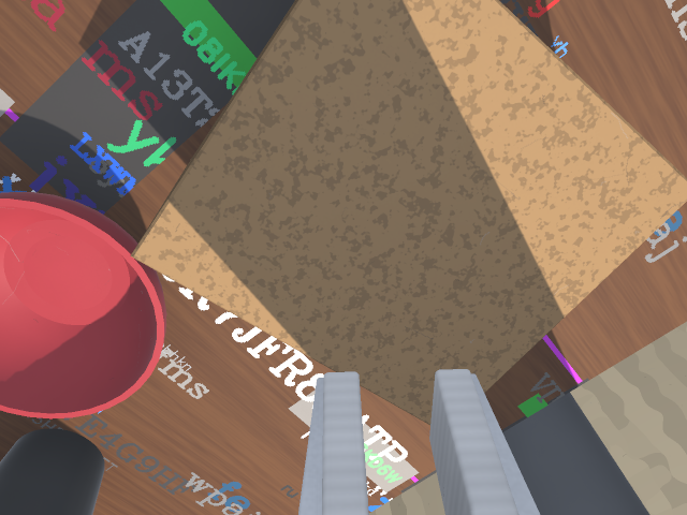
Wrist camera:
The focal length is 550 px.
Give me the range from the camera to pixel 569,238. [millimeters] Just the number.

168

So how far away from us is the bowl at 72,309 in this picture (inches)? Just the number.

10.4

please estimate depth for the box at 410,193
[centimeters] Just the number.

15.8

